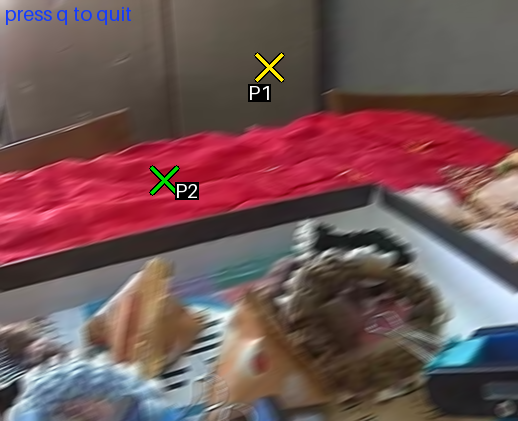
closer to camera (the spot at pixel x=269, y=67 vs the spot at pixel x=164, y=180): spot at pixel x=164, y=180
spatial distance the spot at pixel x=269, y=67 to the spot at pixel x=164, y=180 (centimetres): 109.3
